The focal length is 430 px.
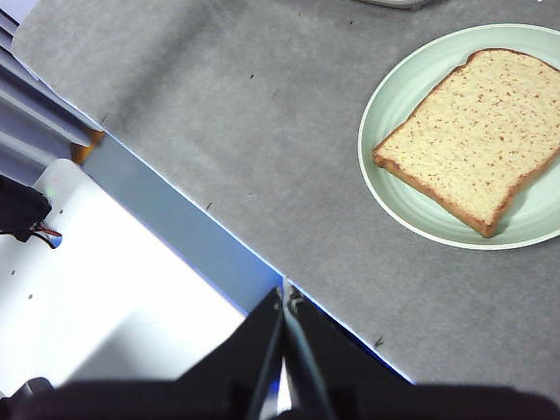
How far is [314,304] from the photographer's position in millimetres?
372

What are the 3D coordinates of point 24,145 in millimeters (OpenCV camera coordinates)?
(-823, -207, 1415)

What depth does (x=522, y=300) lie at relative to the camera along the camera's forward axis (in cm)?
31.1

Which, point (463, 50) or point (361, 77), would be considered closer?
point (463, 50)

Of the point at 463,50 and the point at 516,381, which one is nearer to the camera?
the point at 516,381

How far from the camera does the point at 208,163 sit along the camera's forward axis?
1.544ft

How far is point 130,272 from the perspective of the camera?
0.465m

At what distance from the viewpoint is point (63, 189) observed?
21.16 inches

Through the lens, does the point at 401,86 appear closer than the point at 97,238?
Yes

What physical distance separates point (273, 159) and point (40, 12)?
0.548 meters

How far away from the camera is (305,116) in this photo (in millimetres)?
441

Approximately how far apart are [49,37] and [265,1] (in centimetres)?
37.6

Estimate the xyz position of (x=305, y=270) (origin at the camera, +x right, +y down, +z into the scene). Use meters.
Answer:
(0.023, 0.054, 0.385)

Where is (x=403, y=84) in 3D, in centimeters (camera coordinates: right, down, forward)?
(11.2, -11.4, 39.3)

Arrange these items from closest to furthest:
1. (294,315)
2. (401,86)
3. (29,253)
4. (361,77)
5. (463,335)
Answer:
(294,315), (463,335), (401,86), (361,77), (29,253)

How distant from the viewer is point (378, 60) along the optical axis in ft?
1.412

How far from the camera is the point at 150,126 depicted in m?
0.528

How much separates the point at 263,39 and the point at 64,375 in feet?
1.396

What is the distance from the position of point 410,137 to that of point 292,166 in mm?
118

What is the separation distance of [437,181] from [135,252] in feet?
1.037

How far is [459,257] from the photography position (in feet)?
1.110

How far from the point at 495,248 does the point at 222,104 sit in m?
0.321

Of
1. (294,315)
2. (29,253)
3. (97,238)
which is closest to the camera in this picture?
(294,315)
